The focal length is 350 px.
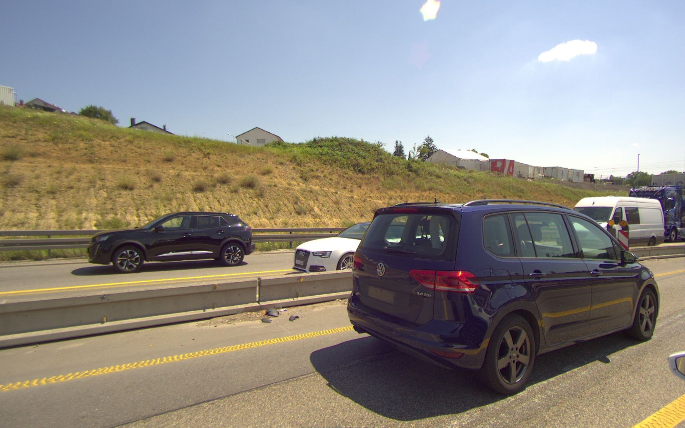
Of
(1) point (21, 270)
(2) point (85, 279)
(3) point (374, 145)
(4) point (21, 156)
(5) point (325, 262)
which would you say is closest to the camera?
(5) point (325, 262)

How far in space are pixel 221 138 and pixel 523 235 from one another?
24126 millimetres

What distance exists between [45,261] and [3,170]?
29.3 feet

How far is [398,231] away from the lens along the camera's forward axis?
100 inches

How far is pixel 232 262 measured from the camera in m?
10.5

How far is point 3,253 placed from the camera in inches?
402

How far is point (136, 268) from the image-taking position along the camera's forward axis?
29.6 feet

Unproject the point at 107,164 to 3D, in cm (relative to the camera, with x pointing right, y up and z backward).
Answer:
(-1228, 257, -1817)

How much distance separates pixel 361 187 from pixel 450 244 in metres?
23.7

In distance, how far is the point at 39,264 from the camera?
953cm

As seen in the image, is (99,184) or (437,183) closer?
(99,184)

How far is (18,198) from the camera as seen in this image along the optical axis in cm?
1431

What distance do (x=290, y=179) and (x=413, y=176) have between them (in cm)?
1213

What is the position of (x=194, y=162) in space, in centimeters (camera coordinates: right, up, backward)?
(-915, 317, -2136)

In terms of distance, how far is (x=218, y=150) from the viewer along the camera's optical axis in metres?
23.6

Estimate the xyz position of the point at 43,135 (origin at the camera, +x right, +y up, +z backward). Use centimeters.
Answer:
(-1568, 405, -1826)

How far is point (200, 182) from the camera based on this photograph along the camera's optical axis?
63.6 ft

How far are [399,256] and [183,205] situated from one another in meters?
17.4

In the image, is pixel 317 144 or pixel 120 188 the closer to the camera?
pixel 120 188

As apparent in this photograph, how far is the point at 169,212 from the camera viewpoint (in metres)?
17.0

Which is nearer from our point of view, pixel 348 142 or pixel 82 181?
pixel 82 181

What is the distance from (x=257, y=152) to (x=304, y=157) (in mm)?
3734

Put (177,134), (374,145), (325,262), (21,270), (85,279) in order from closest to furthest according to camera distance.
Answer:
(325,262) < (85,279) < (21,270) < (177,134) < (374,145)
